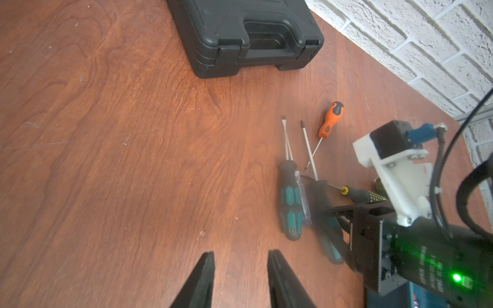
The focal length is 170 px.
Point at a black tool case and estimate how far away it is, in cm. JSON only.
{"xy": [235, 34], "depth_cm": 22.0}
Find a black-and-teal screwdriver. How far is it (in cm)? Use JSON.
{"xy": [291, 214], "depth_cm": 22.3}
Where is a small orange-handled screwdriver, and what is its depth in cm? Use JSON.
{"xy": [334, 113], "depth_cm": 32.1}
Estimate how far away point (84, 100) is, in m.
0.19
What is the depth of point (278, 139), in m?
0.28
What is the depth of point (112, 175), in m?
0.18
